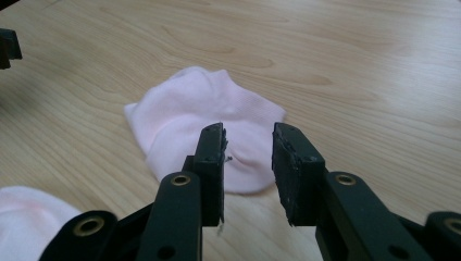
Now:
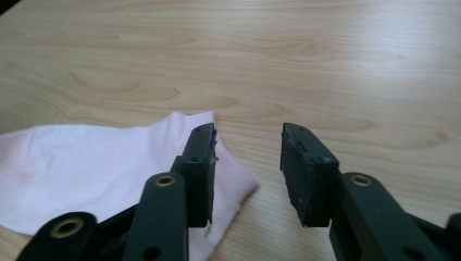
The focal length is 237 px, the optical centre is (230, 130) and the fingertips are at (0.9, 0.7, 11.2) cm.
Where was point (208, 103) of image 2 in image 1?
[303, 78]
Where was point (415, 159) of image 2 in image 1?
out of view
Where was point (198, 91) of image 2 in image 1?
[293, 67]
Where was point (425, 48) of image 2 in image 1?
out of view
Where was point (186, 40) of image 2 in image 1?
[279, 20]
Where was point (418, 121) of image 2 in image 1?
out of view
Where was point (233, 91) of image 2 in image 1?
[327, 73]
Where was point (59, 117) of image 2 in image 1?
[155, 64]
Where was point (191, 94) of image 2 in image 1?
[287, 67]
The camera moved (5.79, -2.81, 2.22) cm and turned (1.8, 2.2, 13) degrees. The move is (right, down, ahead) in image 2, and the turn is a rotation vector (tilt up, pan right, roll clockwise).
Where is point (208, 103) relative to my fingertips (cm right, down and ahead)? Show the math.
In image 1: (303, 78)
Lens distortion: small
With the camera's turn undone = (303, 78) rotated by (-1.8, -2.2, -13) degrees = (280, 72)
Disparity in x = 280 - 208 = 72 px
Pixels from centre = 280 - 230 = 50 px
Depth = (focal length * move right - pixels from centre * move ahead) / disparity = (237 * 5.79 - 50 * 2.22) / 72 = (1372.23 - 111) / 72 = 1261.23 / 72 = 17.5 cm
Right of the camera = (x - centre x) * depth / focal length = (208 - 230) * 17.5 / 237 = -1.6 cm
Down from the camera = (y - centre y) * depth / focal length = (103 - 130) * 17.5 / 237 = -2.0 cm
From the fingertips = (right, down, depth) - fingertips = (-1.6, -2.0, 17.5) - (0.9, 0.7, 11.2) = (-2.5, -2.7, 6.3) cm
Between the fingers? no
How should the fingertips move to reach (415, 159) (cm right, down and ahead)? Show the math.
In image 1: out of view, so can't triangulate
Estimated depth ~ 11.8 cm
Right of the camera ~ 9.4 cm
Down from the camera ~ 1.5 cm
From the fingertips = (right, down, depth) - fingertips = (9.4, 1.5, 11.8) - (0.9, 0.7, 11.2) = (8.5, 0.8, 0.6) cm
Between the fingers? no
